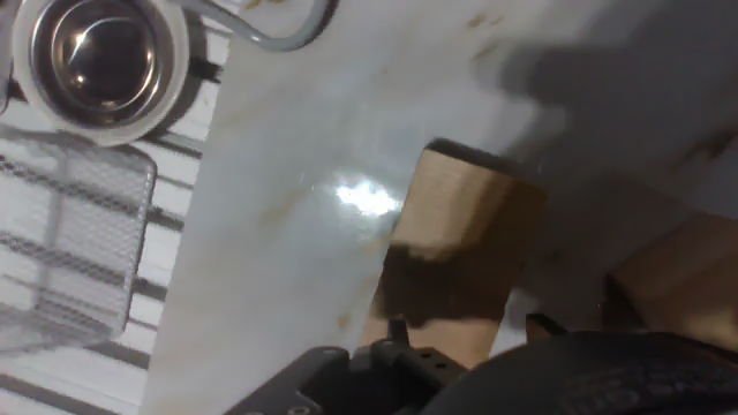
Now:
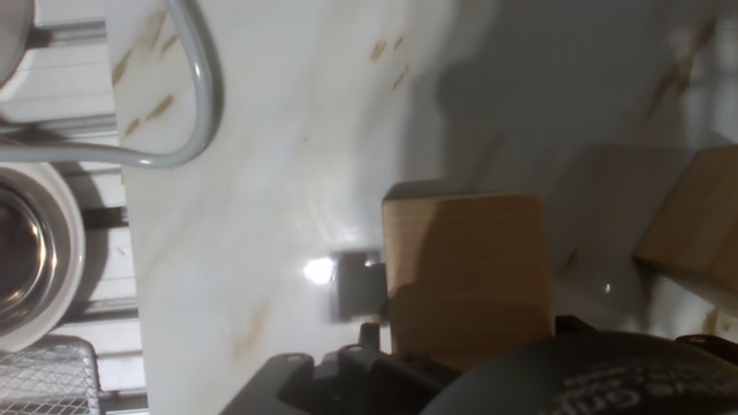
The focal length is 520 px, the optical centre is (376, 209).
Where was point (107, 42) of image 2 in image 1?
out of view
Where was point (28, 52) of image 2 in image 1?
out of view
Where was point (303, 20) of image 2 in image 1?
out of view
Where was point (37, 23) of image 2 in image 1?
out of view
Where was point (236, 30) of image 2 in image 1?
out of view
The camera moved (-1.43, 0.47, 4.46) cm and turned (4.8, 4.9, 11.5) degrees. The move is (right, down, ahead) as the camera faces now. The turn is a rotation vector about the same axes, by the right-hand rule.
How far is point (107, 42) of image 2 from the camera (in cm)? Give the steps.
Same point in image 1: out of view, so can't triangulate
Depth ~ 25.2 cm
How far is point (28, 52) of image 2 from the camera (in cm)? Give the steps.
Same point in image 1: out of view, so can't triangulate
Depth ~ 25.2 cm
